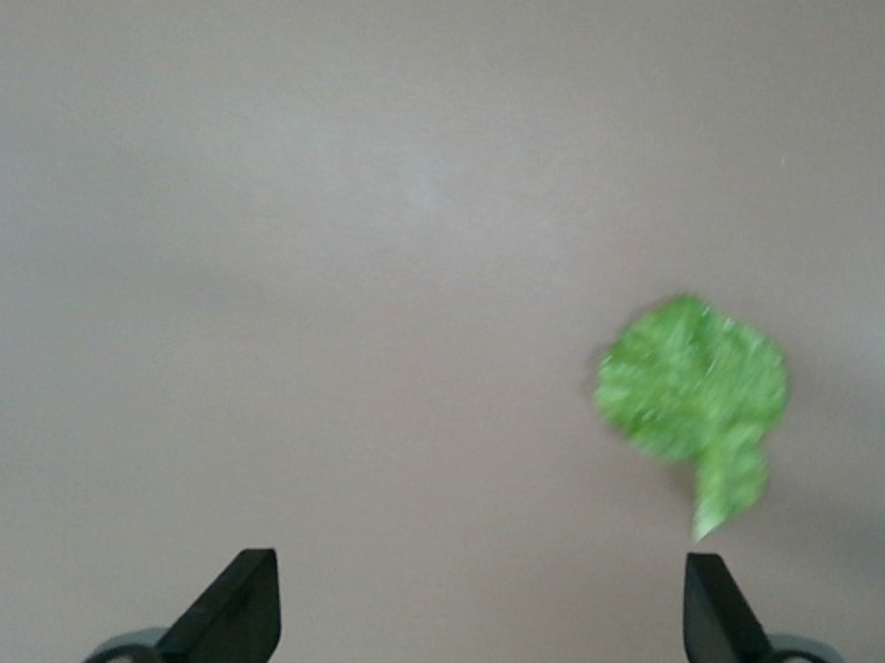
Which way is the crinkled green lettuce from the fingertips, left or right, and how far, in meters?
The left-right offset of the crinkled green lettuce with respect to the end effector is 0.127 meters right.
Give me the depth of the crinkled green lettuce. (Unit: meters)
As far as I can tell, the crinkled green lettuce is 0.485 meters from the camera.
